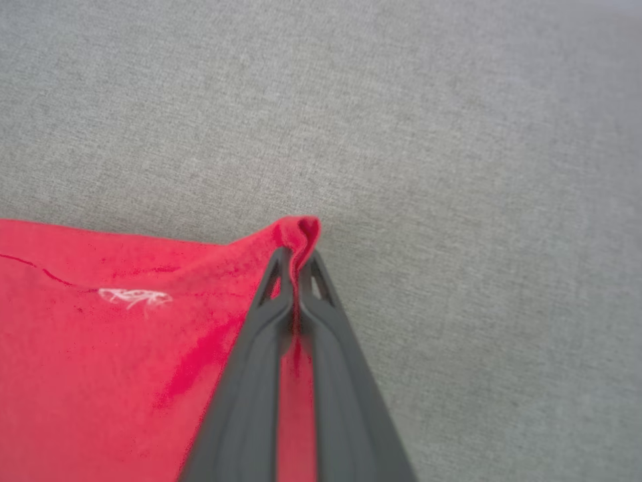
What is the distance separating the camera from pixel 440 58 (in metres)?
0.215

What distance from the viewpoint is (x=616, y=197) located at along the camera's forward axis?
0.200m

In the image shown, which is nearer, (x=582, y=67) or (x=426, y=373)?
(x=426, y=373)

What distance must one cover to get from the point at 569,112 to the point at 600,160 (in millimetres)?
34

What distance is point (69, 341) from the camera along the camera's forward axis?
0.479 ft

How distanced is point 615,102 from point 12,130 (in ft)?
1.259

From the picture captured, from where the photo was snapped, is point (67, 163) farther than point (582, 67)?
No

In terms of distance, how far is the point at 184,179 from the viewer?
0.183 m

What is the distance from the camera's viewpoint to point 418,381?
17.2 cm

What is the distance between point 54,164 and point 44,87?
0.188 feet

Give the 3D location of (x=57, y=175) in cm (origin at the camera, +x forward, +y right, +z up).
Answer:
(18.1, -15.8, 4.0)

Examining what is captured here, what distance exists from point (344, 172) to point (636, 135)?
7.29 inches

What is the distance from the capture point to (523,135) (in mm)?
205

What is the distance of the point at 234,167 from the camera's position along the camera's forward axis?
0.612 ft

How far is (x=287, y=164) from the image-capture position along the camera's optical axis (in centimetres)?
18.9

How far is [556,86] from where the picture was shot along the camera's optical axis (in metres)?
0.216

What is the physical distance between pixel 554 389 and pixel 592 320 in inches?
1.67

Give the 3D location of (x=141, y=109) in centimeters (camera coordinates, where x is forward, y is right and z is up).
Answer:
(19.1, -11.1, 8.1)

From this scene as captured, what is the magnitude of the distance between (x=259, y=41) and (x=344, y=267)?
6.15 inches

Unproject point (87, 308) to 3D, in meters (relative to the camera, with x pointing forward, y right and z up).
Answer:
(0.159, -0.121, -0.035)

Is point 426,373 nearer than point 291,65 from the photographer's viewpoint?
Yes
